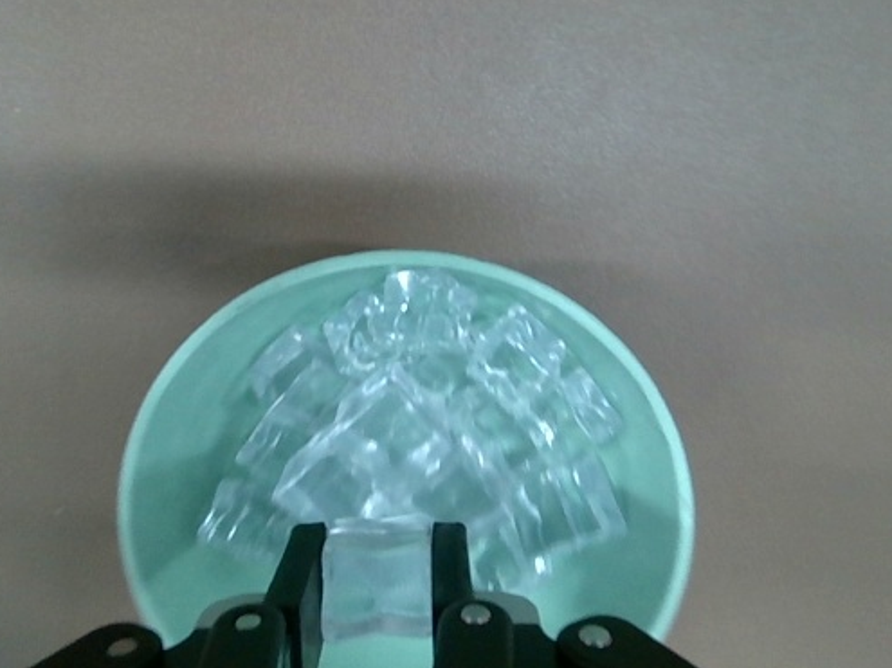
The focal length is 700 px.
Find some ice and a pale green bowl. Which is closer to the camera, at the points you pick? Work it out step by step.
Ice: at (377, 559), depth ≈ 15.3 cm
Pale green bowl: at (197, 413), depth ≈ 17.8 cm
Compare the depths: 15.3 < 17.8
Closer to the camera: ice
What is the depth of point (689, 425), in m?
0.212
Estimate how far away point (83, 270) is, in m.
0.209
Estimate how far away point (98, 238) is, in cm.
20.7
